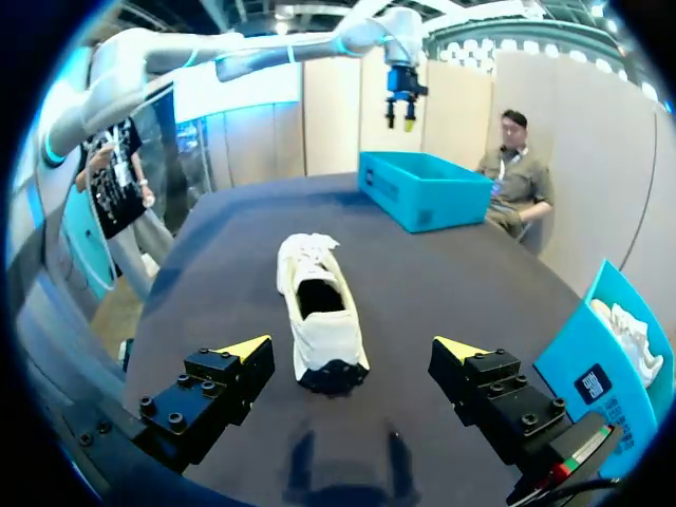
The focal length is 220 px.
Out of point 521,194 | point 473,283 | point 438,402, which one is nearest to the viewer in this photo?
point 438,402

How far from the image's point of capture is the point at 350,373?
20.8cm

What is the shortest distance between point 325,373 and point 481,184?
60.9 centimetres

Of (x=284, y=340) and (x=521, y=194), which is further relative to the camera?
(x=521, y=194)

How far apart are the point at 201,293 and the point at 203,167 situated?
192.2cm

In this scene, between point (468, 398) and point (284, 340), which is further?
point (284, 340)

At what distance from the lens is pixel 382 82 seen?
1.733m

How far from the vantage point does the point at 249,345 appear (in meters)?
0.096

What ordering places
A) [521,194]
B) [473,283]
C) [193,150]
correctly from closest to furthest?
[473,283] → [521,194] → [193,150]

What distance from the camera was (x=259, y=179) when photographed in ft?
6.047

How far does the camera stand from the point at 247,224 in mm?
564

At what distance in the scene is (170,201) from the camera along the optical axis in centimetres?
159.7

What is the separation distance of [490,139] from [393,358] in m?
2.734

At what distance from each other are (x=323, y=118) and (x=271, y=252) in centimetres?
177.5

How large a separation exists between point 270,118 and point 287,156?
39.4 cm

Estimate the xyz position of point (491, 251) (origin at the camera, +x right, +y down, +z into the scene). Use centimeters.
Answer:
(35.6, -2.0, 49.1)

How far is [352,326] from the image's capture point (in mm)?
189

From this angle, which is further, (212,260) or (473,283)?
(212,260)

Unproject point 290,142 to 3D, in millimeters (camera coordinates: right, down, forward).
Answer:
(-540, -1029, 1697)

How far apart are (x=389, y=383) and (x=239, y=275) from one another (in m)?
0.335

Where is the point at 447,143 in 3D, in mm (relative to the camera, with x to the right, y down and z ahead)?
(1091, -1348, 2151)

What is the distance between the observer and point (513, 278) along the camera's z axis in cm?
41.0

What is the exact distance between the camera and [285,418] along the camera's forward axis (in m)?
0.201
